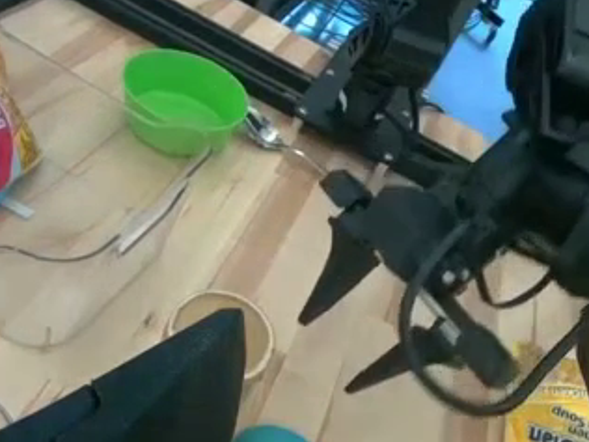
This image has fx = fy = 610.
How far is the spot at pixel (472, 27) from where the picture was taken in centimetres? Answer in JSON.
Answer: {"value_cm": 340.9}
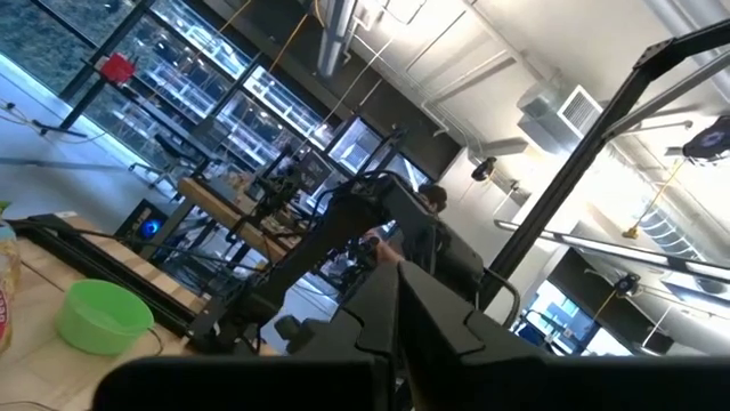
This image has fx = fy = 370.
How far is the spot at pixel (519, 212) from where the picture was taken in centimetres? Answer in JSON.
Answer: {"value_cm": 471.4}
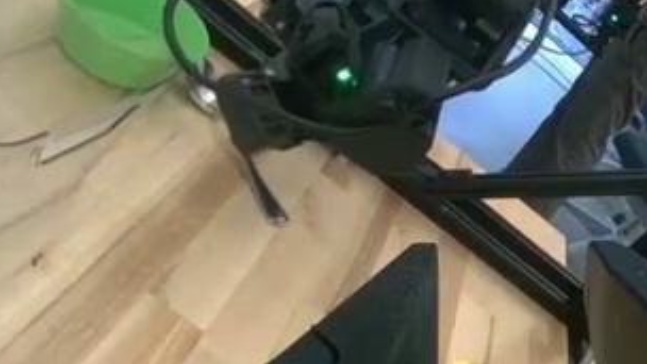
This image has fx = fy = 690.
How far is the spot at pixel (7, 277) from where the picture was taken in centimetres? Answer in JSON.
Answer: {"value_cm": 42.2}
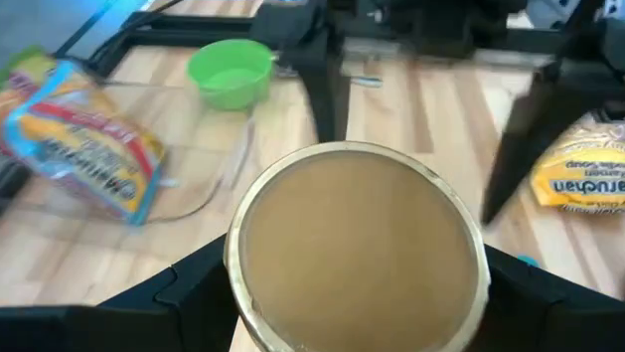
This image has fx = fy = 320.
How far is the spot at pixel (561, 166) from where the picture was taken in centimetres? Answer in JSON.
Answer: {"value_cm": 34.7}
